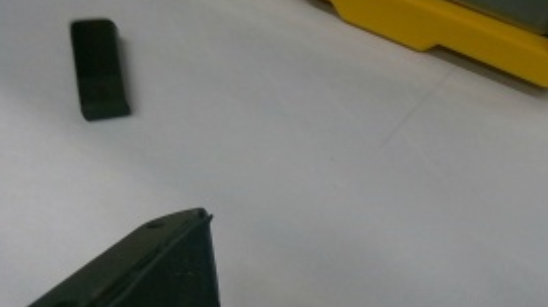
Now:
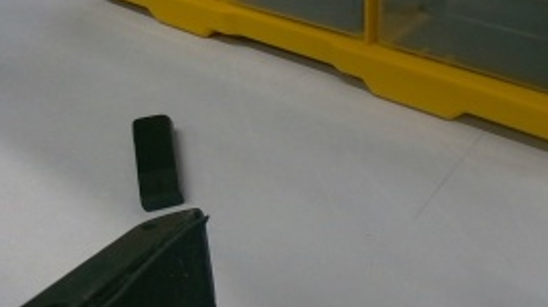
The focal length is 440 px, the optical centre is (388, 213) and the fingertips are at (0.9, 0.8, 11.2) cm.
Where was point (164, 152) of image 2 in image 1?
[108, 58]
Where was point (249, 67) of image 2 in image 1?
out of view
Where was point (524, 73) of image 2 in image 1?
[501, 5]
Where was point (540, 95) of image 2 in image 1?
[515, 30]
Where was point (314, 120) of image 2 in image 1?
[278, 40]
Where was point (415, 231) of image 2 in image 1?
[382, 159]
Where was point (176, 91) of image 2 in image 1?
out of view
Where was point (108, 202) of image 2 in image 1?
[43, 110]
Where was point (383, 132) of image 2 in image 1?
[351, 58]
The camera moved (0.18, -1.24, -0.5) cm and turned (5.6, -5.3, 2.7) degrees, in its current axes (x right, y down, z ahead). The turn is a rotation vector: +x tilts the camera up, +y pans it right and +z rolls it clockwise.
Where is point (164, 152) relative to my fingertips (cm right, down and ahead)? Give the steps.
Match in image 1: (108, 58)
Lens distortion: small
Without the rotation = (108, 58) rotated by (-5.6, 5.3, -2.7) degrees = (163, 123)
Disparity in y = 123 - 152 = -29 px
Pixels from centre = 123 - 213 = -90 px
Depth = (focal length * move down - pixels from centre * move ahead) / disparity = (440 * (-1.24) - (-90) * (-0.5)) / (-29) = (-545.6 - 45) / (-29) = -590.6 / (-29) = 20.4 cm
Right of the camera = (x - centre x) * depth / focal length = (164 - 388) * 20.4 / 440 = -10.4 cm
Down from the camera = (y - centre y) * depth / focal length = (152 - 213) * 20.4 / 440 = -2.8 cm
From the fingertips = (right, down, depth) - fingertips = (-10.4, -2.8, 20.4) - (0.9, 0.8, 11.2) = (-11.3, -3.6, 9.2) cm
Between the fingers? no
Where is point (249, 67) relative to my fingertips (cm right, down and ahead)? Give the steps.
Match in image 1: out of view, so can't triangulate
Estimated depth ~ 27.8 cm
Right of the camera = (x - centre x) * depth / focal length = (249 - 388) * 27.8 / 440 = -8.8 cm
Down from the camera = (y - centre y) * depth / focal length = (67 - 213) * 27.8 / 440 = -9.2 cm
From the fingertips = (right, down, depth) - fingertips = (-8.8, -9.2, 27.8) - (0.9, 0.8, 11.2) = (-9.7, -10.0, 16.6) cm
Between the fingers? no
